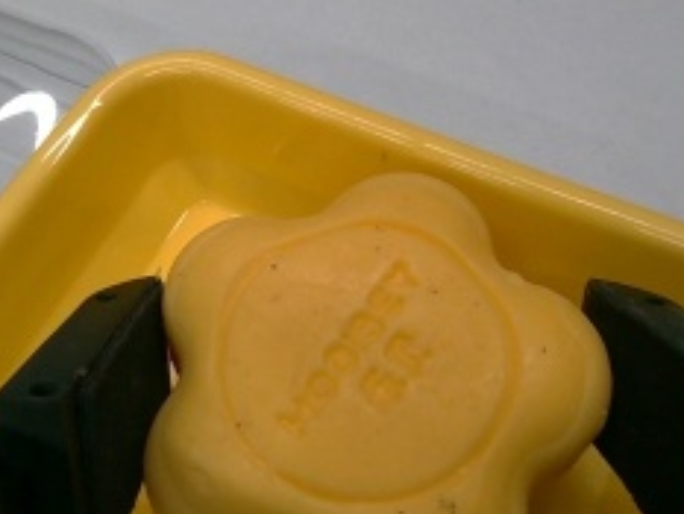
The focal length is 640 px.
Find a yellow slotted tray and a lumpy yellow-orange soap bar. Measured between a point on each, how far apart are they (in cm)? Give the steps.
Yellow slotted tray: pixel (198, 142), depth ≈ 12.7 cm
Lumpy yellow-orange soap bar: pixel (391, 392), depth ≈ 7.9 cm
Offset across the image ≈ 5.4 cm
Depth offset = 12.7 − 7.9 = 4.8 cm
Total distance = √(offset across the image² + depth offset²) = √(5.4² + 4.8²) = 7.2 cm
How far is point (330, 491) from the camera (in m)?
0.07
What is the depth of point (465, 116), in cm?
15.5
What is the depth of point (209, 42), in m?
0.17
